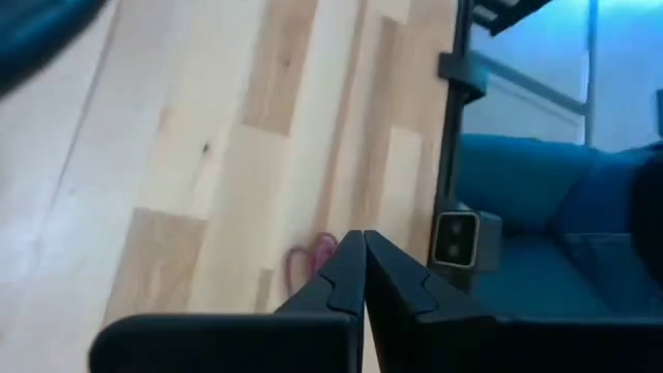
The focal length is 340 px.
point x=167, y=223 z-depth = 221mm
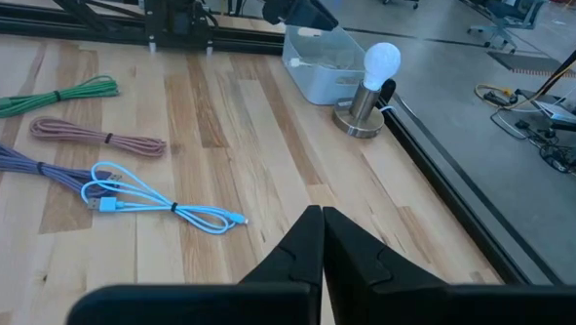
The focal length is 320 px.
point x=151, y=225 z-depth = 355mm
